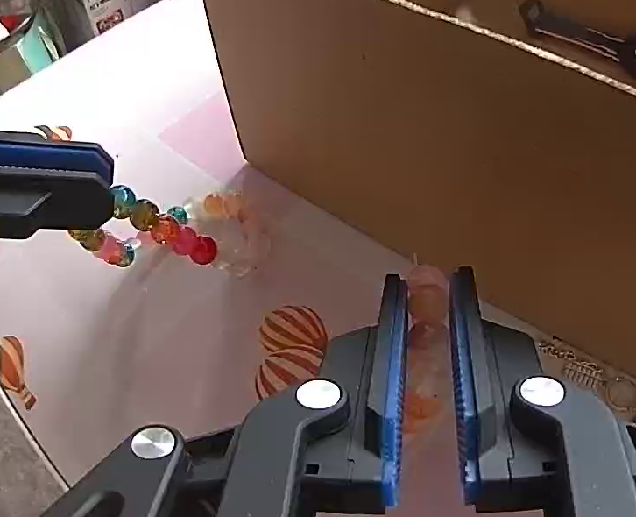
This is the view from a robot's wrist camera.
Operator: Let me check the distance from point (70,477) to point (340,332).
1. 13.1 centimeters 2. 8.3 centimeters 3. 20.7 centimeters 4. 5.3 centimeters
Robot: 1
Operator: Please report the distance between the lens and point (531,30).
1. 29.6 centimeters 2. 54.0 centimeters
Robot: 1
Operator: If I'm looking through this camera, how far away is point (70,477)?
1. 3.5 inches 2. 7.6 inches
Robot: 2
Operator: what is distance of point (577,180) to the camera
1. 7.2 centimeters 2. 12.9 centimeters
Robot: 2
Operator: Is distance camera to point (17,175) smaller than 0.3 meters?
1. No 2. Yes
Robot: 2
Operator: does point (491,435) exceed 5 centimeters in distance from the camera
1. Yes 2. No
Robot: 1
